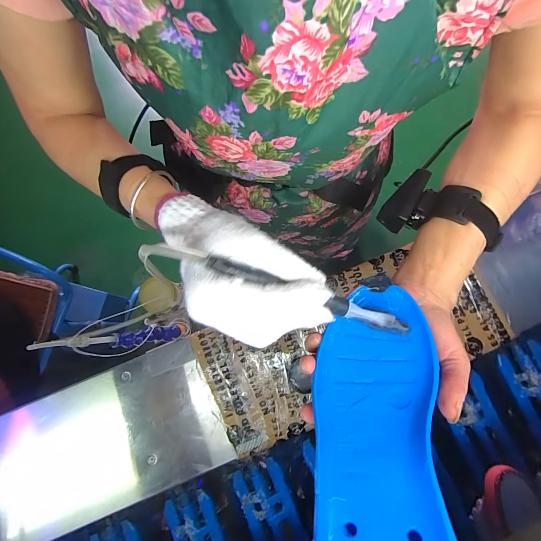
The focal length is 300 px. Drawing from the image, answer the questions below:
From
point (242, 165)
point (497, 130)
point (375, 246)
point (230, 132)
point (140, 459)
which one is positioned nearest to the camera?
point (230, 132)

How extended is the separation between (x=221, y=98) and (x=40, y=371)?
3.203 ft

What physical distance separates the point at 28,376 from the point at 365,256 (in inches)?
48.32

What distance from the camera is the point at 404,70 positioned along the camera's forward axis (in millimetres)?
178

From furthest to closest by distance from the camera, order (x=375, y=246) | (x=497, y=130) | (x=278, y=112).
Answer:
(x=375, y=246), (x=497, y=130), (x=278, y=112)

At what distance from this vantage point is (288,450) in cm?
75.2

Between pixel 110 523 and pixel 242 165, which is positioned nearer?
pixel 242 165

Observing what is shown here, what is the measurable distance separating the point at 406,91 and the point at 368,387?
0.685 ft

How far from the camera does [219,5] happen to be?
135mm

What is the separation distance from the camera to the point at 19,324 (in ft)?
2.590

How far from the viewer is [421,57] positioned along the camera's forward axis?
0.173 meters

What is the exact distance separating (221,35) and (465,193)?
25.3cm

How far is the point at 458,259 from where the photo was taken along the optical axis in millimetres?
283

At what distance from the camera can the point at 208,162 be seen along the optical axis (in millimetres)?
269

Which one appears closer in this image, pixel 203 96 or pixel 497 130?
pixel 203 96

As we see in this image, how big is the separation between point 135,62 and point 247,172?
112 mm

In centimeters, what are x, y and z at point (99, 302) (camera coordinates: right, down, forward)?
(-61.9, 11.5, 110.5)

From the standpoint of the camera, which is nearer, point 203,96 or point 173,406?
point 203,96

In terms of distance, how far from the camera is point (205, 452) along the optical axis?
0.553 metres

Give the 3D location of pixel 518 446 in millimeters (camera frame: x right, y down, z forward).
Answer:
(474, 336, 583)

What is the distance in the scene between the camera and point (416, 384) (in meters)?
0.224

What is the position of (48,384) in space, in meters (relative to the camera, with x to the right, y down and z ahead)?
(-0.638, 0.328, 0.877)

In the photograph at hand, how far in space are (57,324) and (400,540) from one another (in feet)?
3.198
